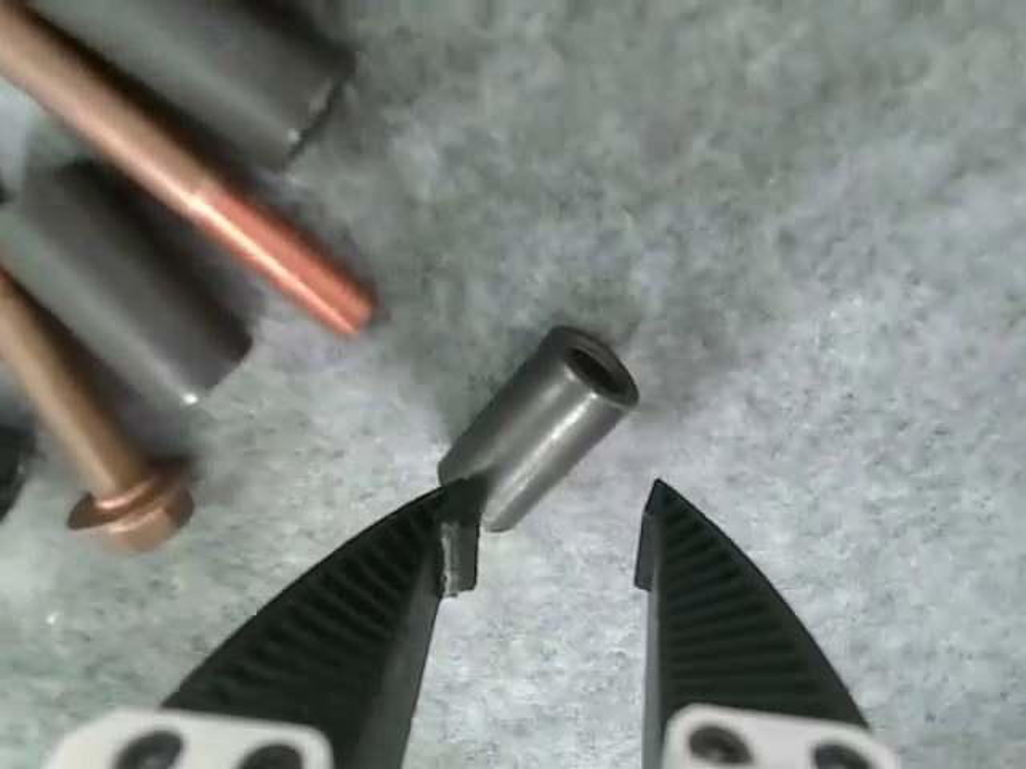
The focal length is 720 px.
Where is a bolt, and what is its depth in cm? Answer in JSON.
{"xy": [178, 178], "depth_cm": 9.6}
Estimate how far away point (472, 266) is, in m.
0.12
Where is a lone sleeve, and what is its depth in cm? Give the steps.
Position in the image: (545, 423)
Opposite edges: (483, 478), (612, 349)
Apparent size = √((612 − 483)² + (478 − 349)²) = 182 px
Actual size ≈ 3.0 cm
Depth = focal length × actual size ÷ apparent size = 720 × 3.0 ÷ 182 = 11.9 cm
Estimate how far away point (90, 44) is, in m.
0.09
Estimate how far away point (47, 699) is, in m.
0.16
